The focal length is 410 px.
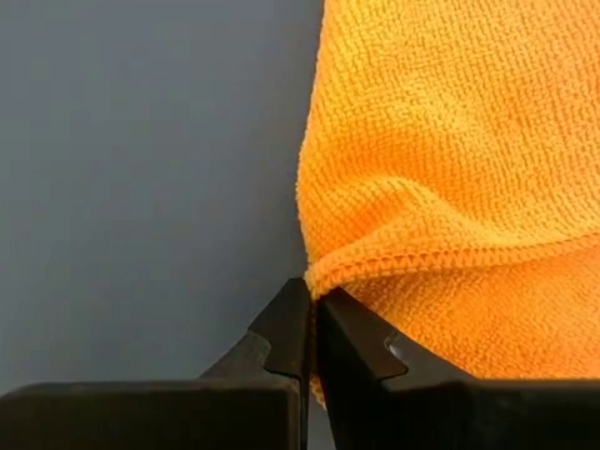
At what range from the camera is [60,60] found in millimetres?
116

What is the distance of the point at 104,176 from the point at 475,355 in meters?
0.117

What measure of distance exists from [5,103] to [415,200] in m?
0.122

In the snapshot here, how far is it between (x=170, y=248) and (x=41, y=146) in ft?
0.160

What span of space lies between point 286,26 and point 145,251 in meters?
0.081

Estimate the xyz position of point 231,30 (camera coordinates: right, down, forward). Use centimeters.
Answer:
(-2.1, -6.0, 12.3)

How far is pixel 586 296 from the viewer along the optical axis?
0.122 meters

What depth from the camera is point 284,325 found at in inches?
3.04

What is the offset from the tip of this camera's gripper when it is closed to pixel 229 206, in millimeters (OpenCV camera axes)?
(-24, -25, 9)

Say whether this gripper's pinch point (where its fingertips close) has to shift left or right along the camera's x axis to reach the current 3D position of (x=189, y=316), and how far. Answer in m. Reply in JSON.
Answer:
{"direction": "left", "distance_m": 0.035}

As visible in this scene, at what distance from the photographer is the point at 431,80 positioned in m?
0.119

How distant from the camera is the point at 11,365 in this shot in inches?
4.22

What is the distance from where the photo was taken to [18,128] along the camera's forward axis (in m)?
0.114

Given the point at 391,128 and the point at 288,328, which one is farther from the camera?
the point at 391,128

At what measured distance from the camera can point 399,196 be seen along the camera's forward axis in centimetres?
10.9

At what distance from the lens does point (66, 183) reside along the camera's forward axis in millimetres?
114

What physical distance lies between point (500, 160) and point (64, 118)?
0.128 metres

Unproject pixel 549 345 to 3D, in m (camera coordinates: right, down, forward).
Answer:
(0.071, 0.034, 0.118)

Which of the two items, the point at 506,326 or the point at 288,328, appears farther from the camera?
the point at 506,326

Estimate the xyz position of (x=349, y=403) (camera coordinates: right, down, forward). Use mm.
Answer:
(9, 32, 73)

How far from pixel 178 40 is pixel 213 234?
6.0 centimetres

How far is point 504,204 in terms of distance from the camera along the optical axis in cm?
11.8

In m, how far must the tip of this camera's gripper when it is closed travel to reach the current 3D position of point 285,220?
0.025

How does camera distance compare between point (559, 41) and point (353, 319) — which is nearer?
point (353, 319)
